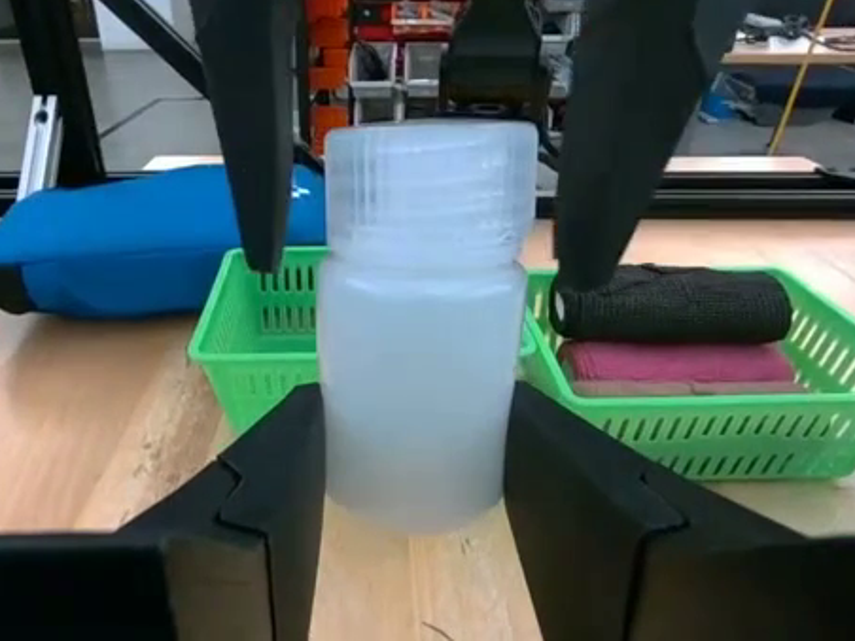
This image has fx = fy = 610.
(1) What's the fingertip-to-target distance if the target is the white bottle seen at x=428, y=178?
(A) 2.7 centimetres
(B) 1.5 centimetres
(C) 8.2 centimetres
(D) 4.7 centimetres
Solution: (D)
